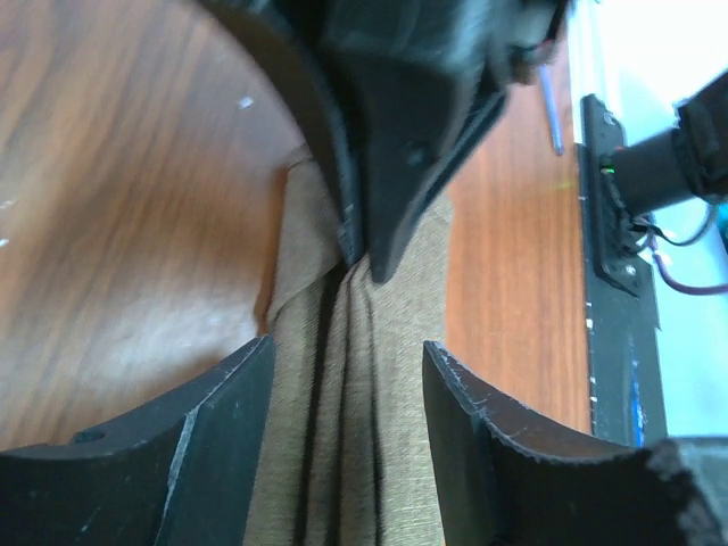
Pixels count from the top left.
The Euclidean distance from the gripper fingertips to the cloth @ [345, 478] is 0.047 m.
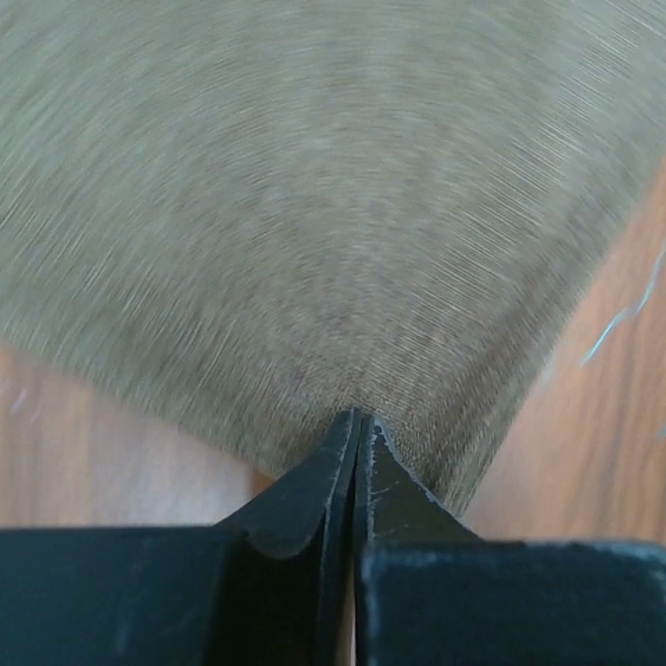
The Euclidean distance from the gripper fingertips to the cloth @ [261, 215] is 0.063 m.
